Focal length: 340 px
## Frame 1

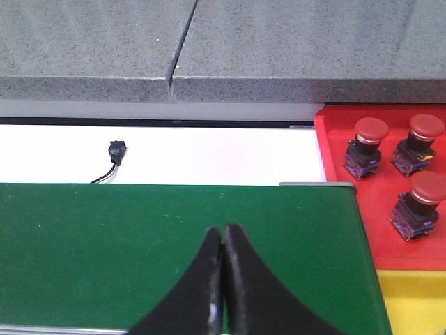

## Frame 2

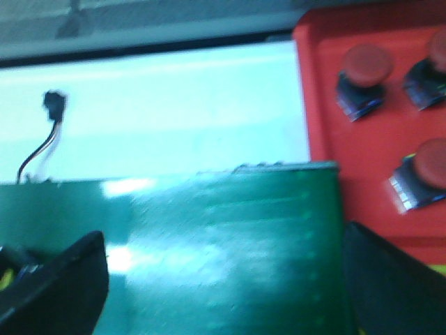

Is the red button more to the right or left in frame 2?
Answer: Right.
